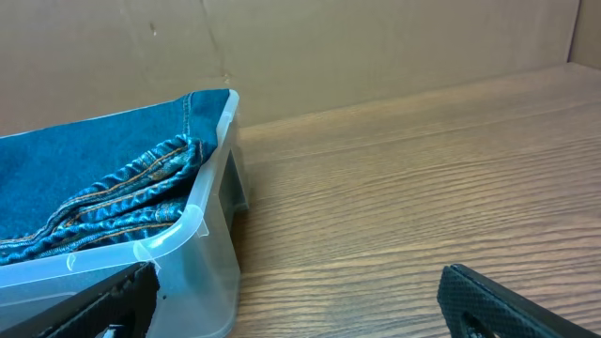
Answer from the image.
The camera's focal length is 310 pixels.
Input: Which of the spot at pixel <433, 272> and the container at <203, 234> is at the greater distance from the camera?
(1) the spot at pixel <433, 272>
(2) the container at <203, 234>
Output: (1) the spot at pixel <433, 272>
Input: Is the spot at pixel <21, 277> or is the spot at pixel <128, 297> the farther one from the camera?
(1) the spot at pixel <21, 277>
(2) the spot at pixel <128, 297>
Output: (1) the spot at pixel <21, 277>
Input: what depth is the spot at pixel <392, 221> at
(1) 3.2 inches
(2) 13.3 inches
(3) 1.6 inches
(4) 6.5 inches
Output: (2) 13.3 inches
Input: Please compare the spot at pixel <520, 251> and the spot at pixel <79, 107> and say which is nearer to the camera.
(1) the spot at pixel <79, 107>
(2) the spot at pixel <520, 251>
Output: (2) the spot at pixel <520, 251>
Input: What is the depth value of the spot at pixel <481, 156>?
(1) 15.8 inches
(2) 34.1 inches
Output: (1) 15.8 inches
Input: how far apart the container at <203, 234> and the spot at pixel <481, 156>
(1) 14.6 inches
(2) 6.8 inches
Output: (1) 14.6 inches
